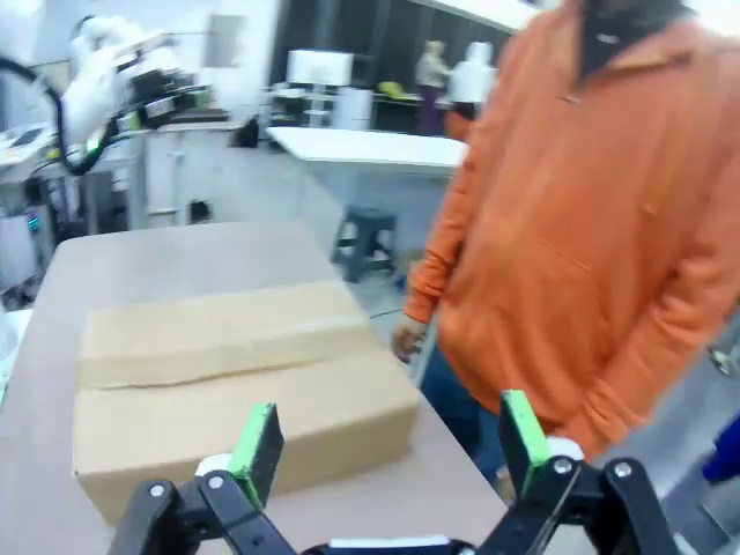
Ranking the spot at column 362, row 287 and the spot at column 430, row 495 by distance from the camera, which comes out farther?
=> the spot at column 362, row 287
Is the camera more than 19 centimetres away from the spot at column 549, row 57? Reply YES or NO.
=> YES
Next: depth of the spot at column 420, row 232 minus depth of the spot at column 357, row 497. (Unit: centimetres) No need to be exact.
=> ~276 centimetres
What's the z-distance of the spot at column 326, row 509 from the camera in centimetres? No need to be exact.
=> ~39 centimetres
